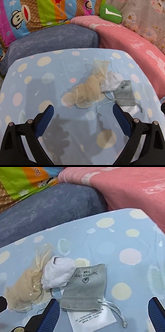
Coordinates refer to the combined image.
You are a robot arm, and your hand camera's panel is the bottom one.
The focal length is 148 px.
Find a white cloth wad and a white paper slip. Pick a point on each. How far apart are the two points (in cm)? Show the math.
White cloth wad: pixel (58, 275), depth: about 25.1 cm
White paper slip: pixel (93, 321), depth: about 22.0 cm
Gap across the image: about 9.6 cm
Depth gap = 25.1 - 22.0 = 3.1 cm
Straight-line distance = sqrt(gap across the image^2 + depth gap^2) = sqrt(9.6^2 + 3.1^2) = 10.1 cm
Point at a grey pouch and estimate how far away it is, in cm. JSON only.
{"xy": [85, 288], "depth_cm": 25.6}
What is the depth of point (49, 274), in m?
0.253
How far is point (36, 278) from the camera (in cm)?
25.9
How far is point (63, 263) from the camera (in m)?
0.254
